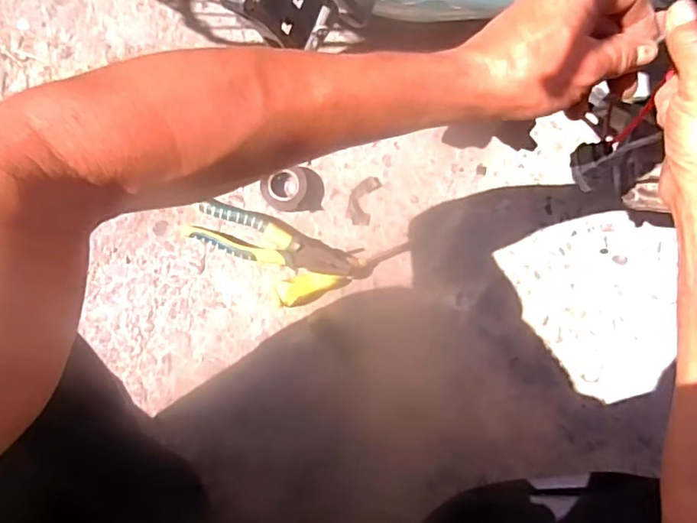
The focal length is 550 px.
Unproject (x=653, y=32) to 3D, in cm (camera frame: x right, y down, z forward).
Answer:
(19.5, -14.6, 35.3)

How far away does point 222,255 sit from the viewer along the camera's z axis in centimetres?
66.3

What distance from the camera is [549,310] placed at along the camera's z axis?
0.726m

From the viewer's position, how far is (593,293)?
73.6 cm

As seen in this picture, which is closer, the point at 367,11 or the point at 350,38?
the point at 367,11

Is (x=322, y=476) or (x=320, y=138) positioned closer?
(x=320, y=138)

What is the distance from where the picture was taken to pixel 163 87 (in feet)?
0.891

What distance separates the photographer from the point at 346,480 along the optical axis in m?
0.676

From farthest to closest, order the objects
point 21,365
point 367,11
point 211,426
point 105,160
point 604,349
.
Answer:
point 604,349
point 211,426
point 367,11
point 105,160
point 21,365

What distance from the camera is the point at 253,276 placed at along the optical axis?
0.668m

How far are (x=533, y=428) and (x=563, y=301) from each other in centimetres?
17.0

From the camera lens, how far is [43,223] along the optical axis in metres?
0.236

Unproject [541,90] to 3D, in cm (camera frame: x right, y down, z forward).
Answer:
(11.3, -10.0, 32.4)

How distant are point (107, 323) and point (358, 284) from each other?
298 mm

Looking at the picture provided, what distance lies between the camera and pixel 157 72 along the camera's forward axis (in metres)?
0.272

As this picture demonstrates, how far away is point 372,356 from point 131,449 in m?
0.380

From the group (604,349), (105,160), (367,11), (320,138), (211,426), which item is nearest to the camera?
(105,160)

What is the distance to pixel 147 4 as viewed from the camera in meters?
0.668

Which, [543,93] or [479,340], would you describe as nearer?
[543,93]

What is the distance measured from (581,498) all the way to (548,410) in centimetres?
34.8

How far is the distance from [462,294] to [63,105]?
1.763ft

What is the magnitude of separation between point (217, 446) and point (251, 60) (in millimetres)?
496

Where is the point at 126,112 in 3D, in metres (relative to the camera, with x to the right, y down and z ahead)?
(-0.106, -0.071, 0.263)
